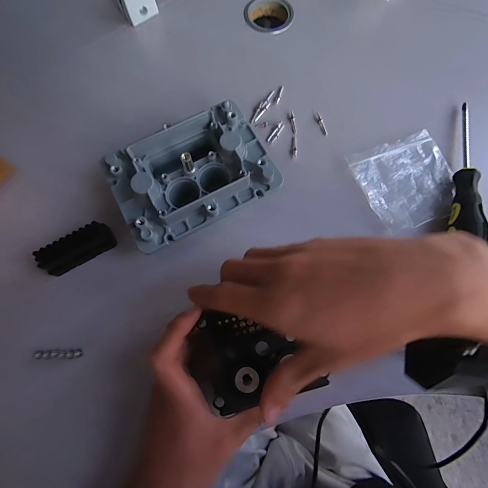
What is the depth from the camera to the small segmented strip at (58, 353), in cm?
27.4
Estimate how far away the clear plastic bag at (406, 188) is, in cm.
32.6
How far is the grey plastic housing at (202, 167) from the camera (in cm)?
29.5
